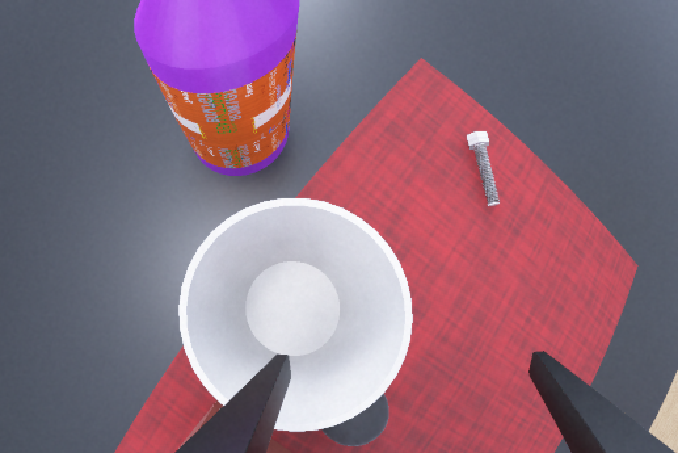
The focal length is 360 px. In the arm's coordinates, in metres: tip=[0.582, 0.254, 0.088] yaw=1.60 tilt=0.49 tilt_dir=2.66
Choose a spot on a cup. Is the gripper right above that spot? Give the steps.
Cup: pixel (298, 309)
Where the gripper would land: (353, 335)
Gap right in the picture: about -0.029 m
Gap up in the picture: about 0.012 m
Picture right, in the arm's axes = (cos(yaw), sin(yaw)) = (cos(1.60), sin(1.60)) = (-0.029, 1.000)
Picture up, in the arm's axes = (-sin(yaw), cos(yaw)) = (-1.000, -0.029)
Move = gap right * picture right + gap up * picture up = -0.029 * (-0.029, 1.000) + 0.012 * (-1.000, -0.029) = (-0.011, -0.029) m
New position = tip + move = (0.582, 0.254) + (-0.011, -0.029) = (0.571, 0.225) m
Distance to move = sqrt((-0.011)^2 + (-0.029)^2) = 0.031 m
Lined up (within 0.02 m)? 0.031 >= 0.02, so no
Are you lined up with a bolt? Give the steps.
Bolt: pixel (483, 164)
Where the gripper would land: (353, 335)
Gap right in the picture: about 0.099 m
Gap up in the picture: about 0.116 m
Picture right, in the arm's axes = (cos(yaw), sin(yaw)) = (cos(1.60), sin(1.60)) = (-0.029, 1.000)
Picture up, in the arm's axes = (-sin(yaw), cos(yaw)) = (-1.000, -0.029)
Move = gap right * picture right + gap up * picture up = 0.099 * (-0.029, 1.000) + 0.116 * (-1.000, -0.029) = (-0.119, 0.096) m
New position = tip + move = (0.582, 0.254) + (-0.119, 0.096) = (0.463, 0.350) m
Distance to move = sqrt((-0.119)^2 + 0.096^2) = 0.153 m
Lined up (within 0.02 m)? 0.153 >= 0.02, so no
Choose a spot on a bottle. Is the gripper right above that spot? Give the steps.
Bottle: pixel (224, 75)
Where the gripper would land: (353, 335)
Gap right in the picture: about -0.065 m
Gap up in the picture: about 0.098 m
Picture right, in the arm's axes = (cos(yaw), sin(yaw)) = (cos(1.60), sin(1.60)) = (-0.029, 1.000)
Picture up, in the arm's axes = (-sin(yaw), cos(yaw)) = (-1.000, -0.029)
Move = gap right * picture right + gap up * picture up = -0.065 * (-0.029, 1.000) + 0.098 * (-1.000, -0.029) = (-0.096, -0.068) m
New position = tip + move = (0.582, 0.254) + (-0.096, -0.068) = (0.486, 0.186) m
Distance to move = sqrt((-0.096)^2 + (-0.068)^2) = 0.118 m
Lined up (within 0.02 m)? 0.118 >= 0.02, so no
